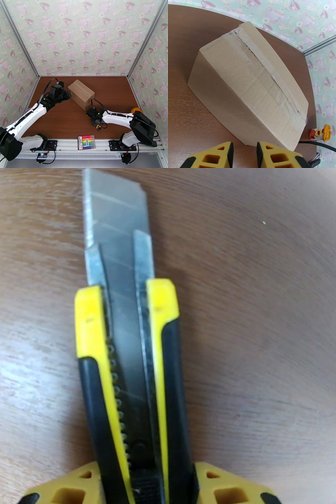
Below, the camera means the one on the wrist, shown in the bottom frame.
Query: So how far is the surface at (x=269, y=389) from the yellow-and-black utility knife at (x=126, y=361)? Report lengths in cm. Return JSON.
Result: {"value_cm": 6}
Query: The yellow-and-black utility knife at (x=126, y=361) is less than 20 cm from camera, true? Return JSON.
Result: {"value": true}
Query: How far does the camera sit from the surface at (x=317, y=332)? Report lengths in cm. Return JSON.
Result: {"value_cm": 8}
